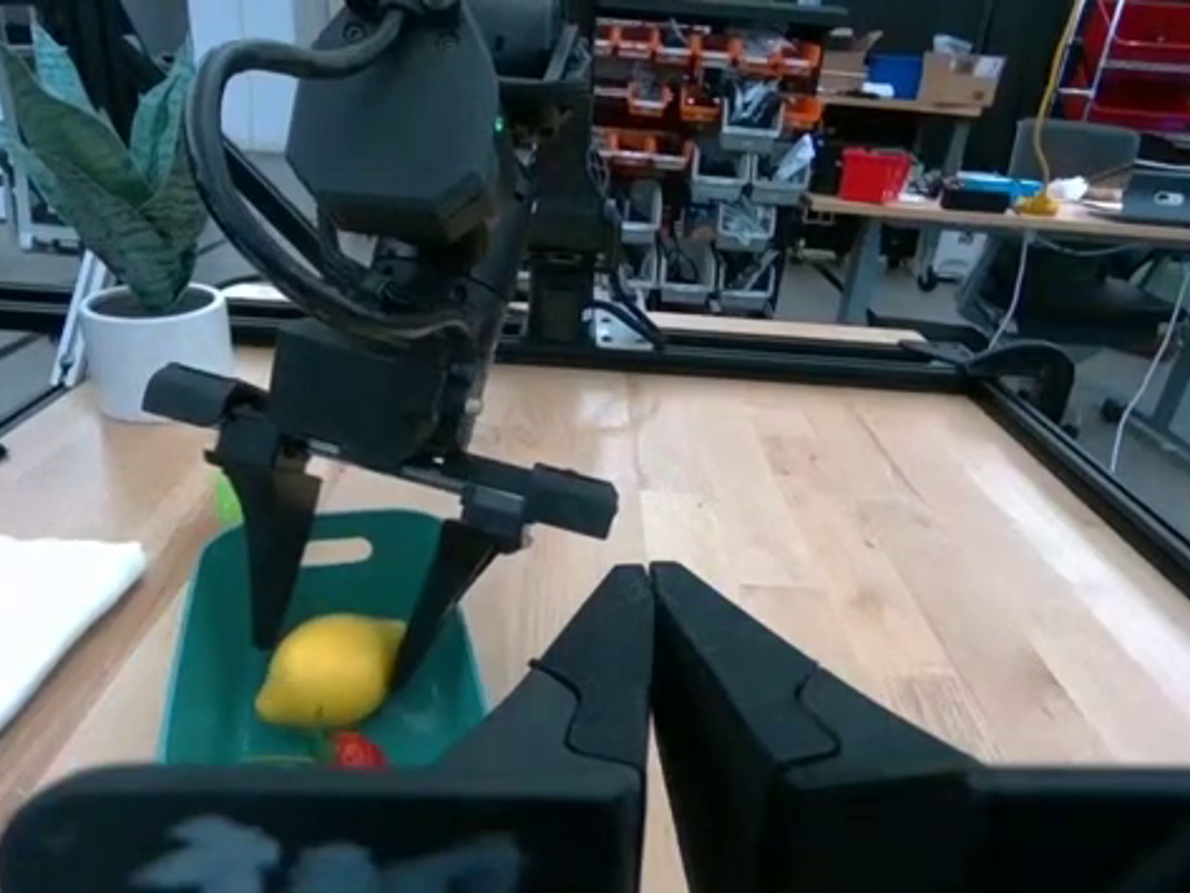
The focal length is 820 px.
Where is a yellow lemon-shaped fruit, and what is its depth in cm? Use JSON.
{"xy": [323, 690], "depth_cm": 30.3}
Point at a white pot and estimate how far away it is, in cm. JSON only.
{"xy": [134, 343], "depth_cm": 54.5}
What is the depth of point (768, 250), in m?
2.33
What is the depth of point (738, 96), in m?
2.16
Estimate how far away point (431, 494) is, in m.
0.51
